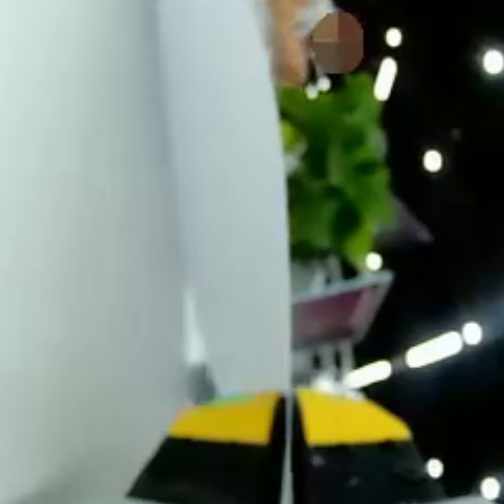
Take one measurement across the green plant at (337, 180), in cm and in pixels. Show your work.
Real size ≈ 27.2 cm
Edges: (330, 91), (344, 260)
Size in pixels = √((344 - 330)² + (260 - 91)²) = 170 px
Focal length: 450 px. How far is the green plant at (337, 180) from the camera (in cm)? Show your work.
Distance = focal length · real size / size in pixels = 450 · 27.2 / 170 = 72.0 cm
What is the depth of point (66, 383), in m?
0.08
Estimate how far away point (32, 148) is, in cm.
8.2
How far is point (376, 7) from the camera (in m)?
5.27
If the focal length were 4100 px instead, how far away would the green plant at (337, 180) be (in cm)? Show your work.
Distance = focal length · real size / size in pixels = 4100 · 27.2 / 170 = 656.0 cm
